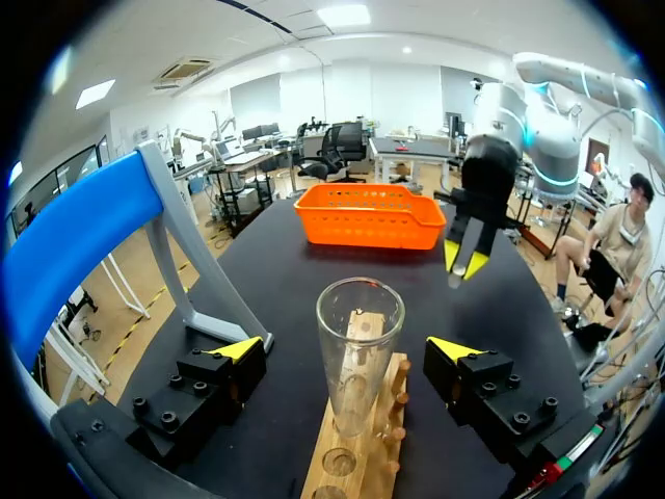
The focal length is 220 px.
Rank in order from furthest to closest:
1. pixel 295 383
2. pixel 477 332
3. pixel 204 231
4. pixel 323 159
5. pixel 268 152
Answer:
pixel 204 231
pixel 323 159
pixel 268 152
pixel 477 332
pixel 295 383

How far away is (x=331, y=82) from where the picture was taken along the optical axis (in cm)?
380.4

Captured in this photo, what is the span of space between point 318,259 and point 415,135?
11.581ft

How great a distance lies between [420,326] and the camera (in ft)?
0.924

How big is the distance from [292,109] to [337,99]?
112.0 cm

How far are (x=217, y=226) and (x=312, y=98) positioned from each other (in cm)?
385.1

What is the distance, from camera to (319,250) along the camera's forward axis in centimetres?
44.0

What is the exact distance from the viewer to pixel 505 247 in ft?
1.390

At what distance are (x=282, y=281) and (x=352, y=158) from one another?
2.850 metres

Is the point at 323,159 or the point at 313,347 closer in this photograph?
the point at 313,347

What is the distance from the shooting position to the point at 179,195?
155 millimetres

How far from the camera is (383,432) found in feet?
0.522

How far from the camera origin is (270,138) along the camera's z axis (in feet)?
14.580

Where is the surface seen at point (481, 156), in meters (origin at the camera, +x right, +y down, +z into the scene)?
(0.150, -0.113, 0.186)

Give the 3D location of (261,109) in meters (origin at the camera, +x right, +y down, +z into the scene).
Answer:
(-2.095, -3.841, 4.387)

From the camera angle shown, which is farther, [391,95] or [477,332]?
[391,95]

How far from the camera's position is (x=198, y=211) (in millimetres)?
2869
